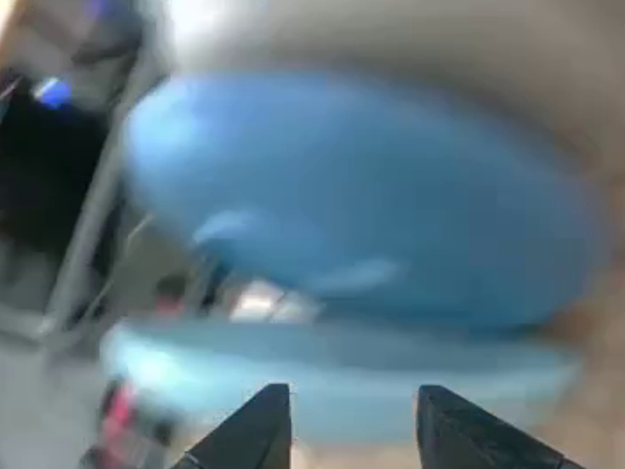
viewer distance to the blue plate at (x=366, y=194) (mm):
163
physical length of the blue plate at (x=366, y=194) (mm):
161
